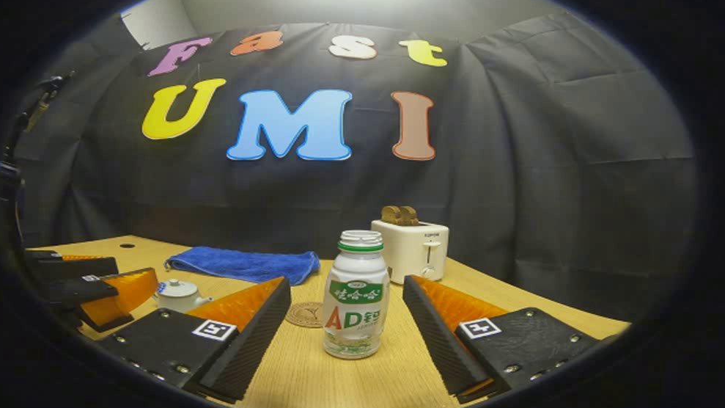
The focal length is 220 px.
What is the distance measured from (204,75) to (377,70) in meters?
0.664

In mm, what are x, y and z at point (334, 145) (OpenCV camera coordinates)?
(-76, -188, 610)

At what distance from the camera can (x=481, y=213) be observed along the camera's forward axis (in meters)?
0.670

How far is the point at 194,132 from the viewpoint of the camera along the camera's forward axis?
0.533 meters

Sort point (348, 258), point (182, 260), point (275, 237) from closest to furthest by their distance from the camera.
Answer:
1. point (348, 258)
2. point (182, 260)
3. point (275, 237)

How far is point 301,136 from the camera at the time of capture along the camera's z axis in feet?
1.952

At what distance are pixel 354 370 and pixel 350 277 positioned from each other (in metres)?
0.126

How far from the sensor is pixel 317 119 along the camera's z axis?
0.599m

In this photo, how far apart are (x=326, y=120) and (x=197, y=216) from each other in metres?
0.518

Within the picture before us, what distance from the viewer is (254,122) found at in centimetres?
56.4

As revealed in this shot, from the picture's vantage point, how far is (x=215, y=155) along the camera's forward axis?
545mm

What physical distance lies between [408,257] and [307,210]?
31.8cm

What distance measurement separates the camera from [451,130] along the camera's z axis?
675 millimetres

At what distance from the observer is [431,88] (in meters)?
0.668

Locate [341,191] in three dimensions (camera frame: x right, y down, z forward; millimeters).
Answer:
(-59, -40, 618)

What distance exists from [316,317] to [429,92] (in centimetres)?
80.9

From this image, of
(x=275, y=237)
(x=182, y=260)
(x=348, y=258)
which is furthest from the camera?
(x=275, y=237)

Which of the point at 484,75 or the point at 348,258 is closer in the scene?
the point at 348,258

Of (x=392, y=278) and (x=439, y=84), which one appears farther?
(x=439, y=84)

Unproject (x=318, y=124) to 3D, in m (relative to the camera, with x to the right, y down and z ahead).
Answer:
(-0.121, -0.264, 0.600)

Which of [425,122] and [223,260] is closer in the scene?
[223,260]

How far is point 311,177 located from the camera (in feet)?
1.971

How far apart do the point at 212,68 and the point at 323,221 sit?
803 mm
